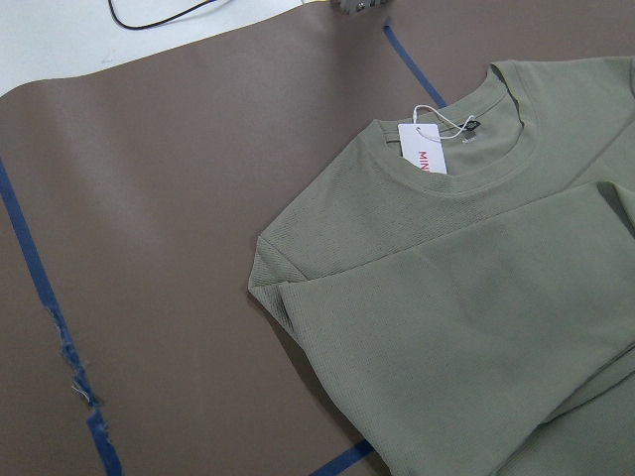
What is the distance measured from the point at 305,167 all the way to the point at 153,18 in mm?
352

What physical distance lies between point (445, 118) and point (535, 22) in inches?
7.87

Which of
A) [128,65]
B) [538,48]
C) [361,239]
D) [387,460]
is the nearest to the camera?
[387,460]

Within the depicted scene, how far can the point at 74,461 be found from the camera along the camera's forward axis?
1.007 ft

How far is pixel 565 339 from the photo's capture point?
383 millimetres

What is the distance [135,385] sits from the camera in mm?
330

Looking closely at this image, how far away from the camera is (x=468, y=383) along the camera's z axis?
35.9 centimetres

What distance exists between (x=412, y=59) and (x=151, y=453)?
437 millimetres

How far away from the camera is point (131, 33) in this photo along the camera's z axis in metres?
0.587

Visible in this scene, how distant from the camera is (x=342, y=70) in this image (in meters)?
0.473

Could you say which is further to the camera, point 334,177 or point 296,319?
point 334,177

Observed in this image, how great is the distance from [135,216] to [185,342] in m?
0.114

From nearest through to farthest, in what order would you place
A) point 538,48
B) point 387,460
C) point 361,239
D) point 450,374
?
point 387,460, point 450,374, point 361,239, point 538,48

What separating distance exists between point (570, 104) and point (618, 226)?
0.476 ft

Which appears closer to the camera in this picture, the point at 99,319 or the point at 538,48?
the point at 99,319

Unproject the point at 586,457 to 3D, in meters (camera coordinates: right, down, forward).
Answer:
(0.204, 0.164, 0.347)

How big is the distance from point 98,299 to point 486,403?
0.306 metres

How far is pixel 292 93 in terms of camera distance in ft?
1.486

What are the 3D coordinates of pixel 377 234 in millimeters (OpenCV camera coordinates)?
(52, -5, 403)

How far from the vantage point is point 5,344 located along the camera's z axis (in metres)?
0.330

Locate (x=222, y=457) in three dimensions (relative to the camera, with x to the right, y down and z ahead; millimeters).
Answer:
(-66, 150, 320)

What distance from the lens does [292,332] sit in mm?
358

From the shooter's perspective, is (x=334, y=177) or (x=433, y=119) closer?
(x=334, y=177)
